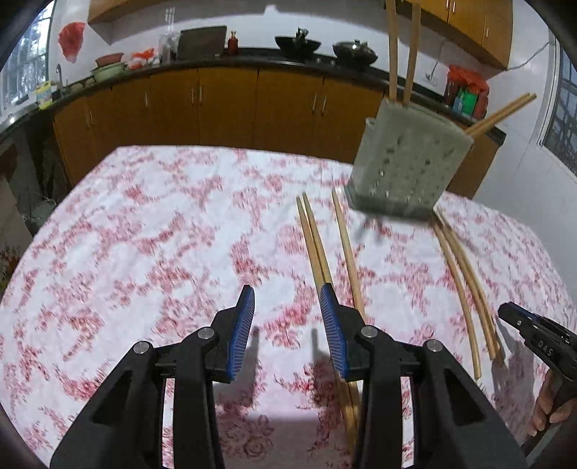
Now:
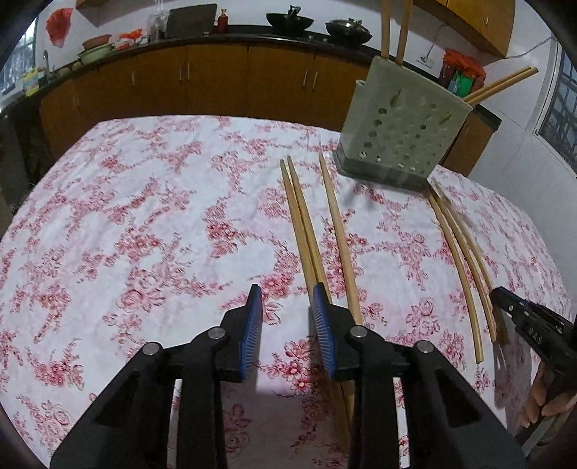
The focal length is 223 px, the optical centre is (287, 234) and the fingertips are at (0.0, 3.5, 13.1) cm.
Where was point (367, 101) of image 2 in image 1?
[376, 142]
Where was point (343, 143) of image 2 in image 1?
[353, 178]
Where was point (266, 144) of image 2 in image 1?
[283, 179]
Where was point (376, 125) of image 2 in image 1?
[384, 164]
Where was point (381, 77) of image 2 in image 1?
[389, 119]
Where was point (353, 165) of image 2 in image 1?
[363, 201]
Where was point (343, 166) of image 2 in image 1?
[354, 201]
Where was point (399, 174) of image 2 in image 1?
[405, 207]
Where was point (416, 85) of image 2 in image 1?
[421, 124]
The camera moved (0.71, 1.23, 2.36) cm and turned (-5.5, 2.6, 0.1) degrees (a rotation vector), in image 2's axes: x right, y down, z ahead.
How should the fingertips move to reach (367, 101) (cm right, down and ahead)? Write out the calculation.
Same point in image 1: (376, 142)
Lens distortion: too large to triangulate
Estimated depth ≈ 18.3 cm
Right of the camera ≈ 7.9 cm
Down from the camera ≈ -13.1 cm
Offset = (right, down, depth) - fingertips = (7.9, -13.1, 18.3) - (0.0, 3.5, 13.1) = (7.9, -16.6, 5.2) cm
Would the fingertips close on that exact spot? no
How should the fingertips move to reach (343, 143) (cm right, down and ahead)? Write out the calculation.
Same point in image 1: (353, 178)
Lens distortion: too large to triangulate
Estimated depth ≈ 24.9 cm
Right of the camera ≈ 6.7 cm
Down from the camera ≈ -11.0 cm
Offset = (right, down, depth) - fingertips = (6.7, -11.0, 24.9) - (0.0, 3.5, 13.1) = (6.7, -14.5, 11.8) cm
Would the fingertips close on that exact spot? no
